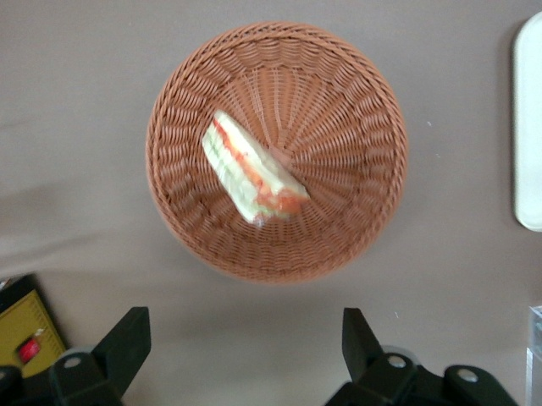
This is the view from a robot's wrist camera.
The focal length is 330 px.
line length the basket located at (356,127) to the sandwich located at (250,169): 15.6 centimetres
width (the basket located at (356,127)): 28.8 centimetres
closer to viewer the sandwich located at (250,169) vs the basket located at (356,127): the sandwich
